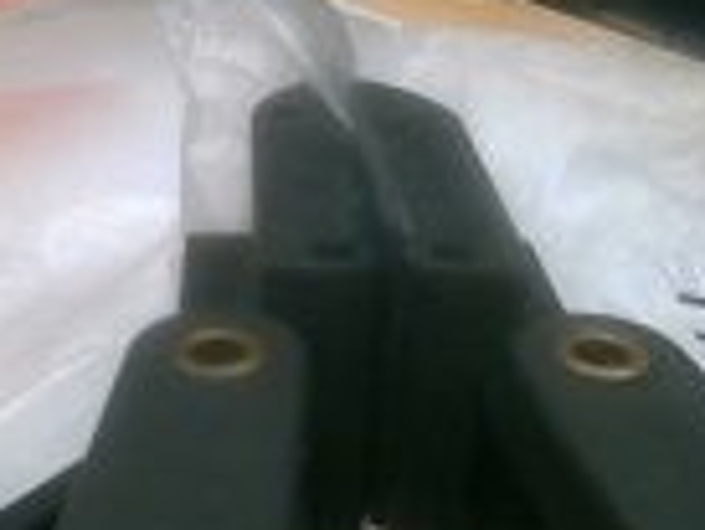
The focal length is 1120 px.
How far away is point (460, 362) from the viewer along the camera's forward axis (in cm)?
8.1

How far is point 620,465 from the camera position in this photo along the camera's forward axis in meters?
0.064

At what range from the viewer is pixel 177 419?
65 millimetres

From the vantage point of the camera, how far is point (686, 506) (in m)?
0.061

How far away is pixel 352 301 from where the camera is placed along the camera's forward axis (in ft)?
0.266
